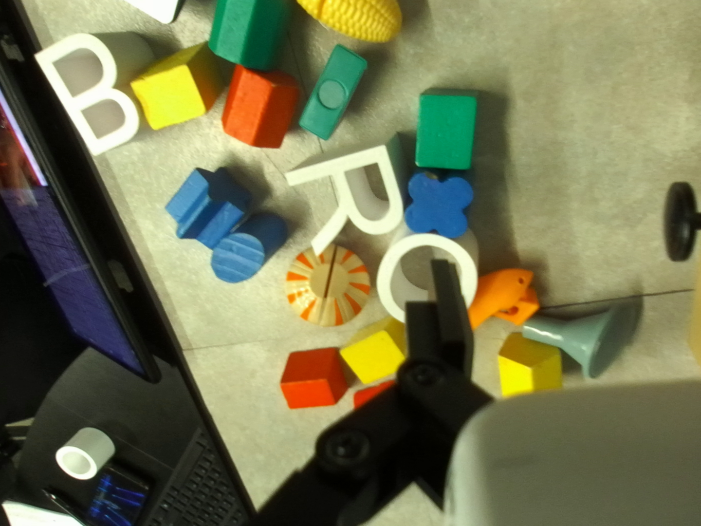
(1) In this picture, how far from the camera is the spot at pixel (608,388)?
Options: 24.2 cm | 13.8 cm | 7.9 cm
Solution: 7.9 cm
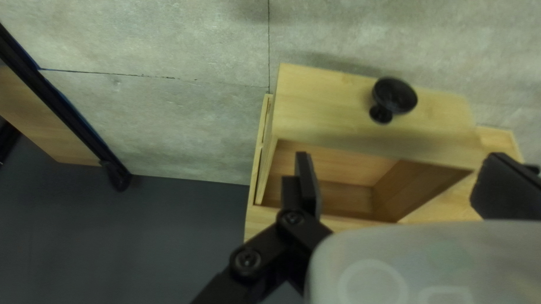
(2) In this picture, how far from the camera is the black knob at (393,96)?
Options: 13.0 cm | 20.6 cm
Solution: 20.6 cm
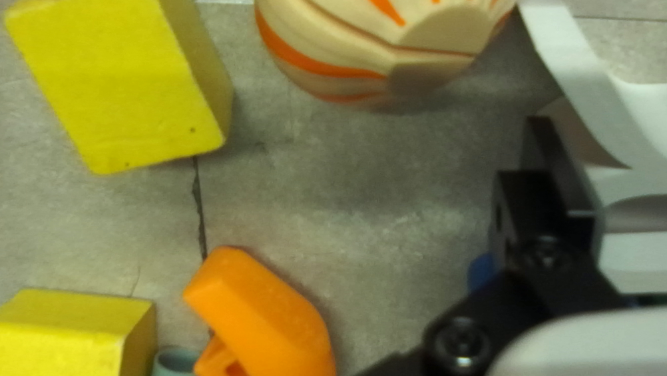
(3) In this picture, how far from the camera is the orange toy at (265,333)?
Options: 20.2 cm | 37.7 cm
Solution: 20.2 cm
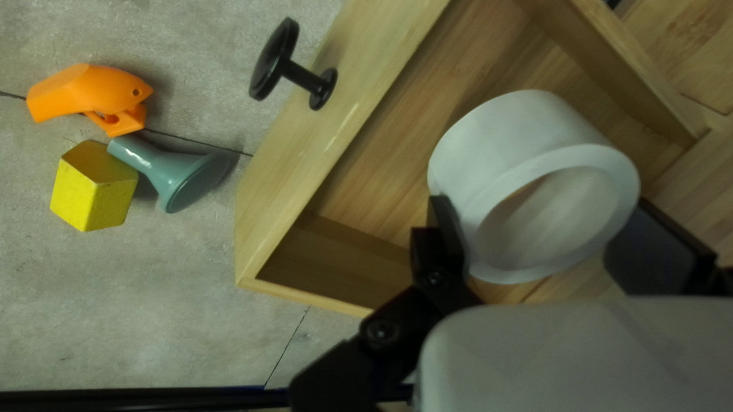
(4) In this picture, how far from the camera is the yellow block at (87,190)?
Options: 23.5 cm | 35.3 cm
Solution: 23.5 cm
